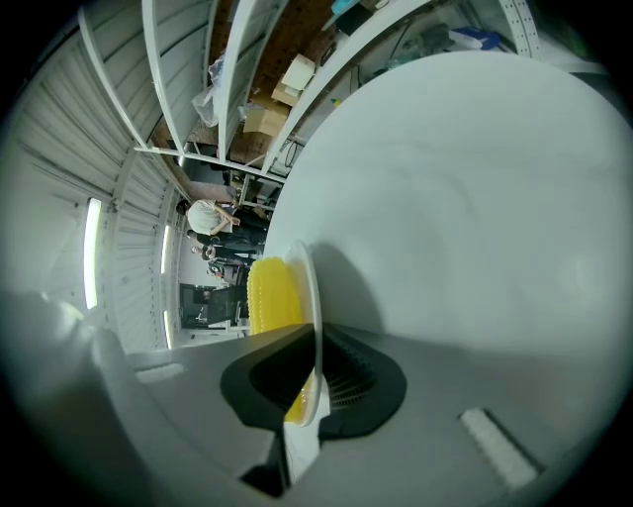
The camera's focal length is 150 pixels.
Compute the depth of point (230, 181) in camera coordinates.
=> 217.8 cm
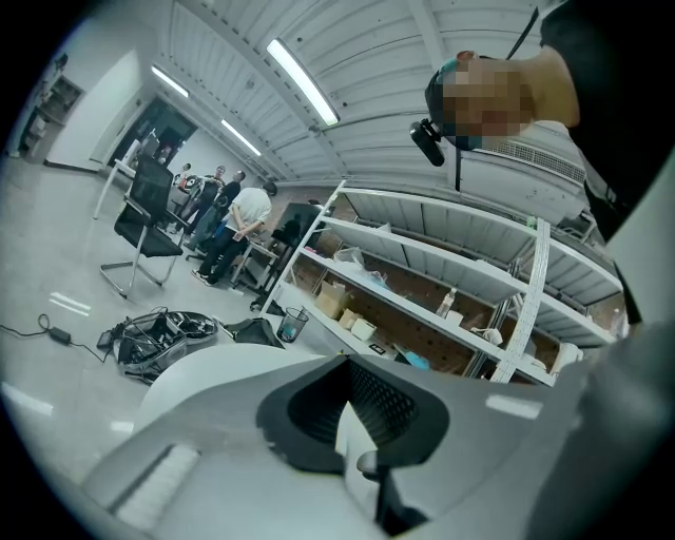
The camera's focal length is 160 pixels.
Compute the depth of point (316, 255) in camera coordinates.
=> 147.9 cm
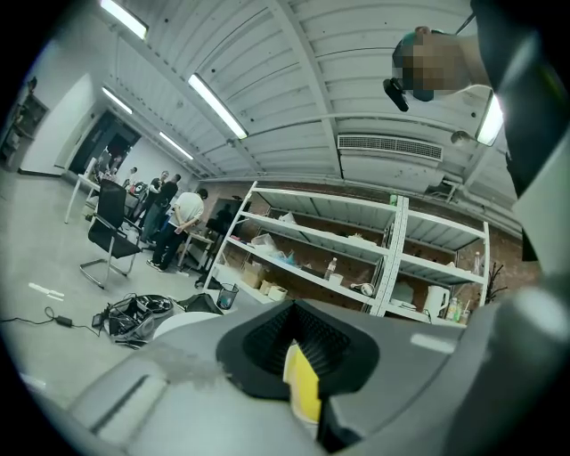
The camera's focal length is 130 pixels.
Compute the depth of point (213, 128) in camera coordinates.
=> 224.3 cm
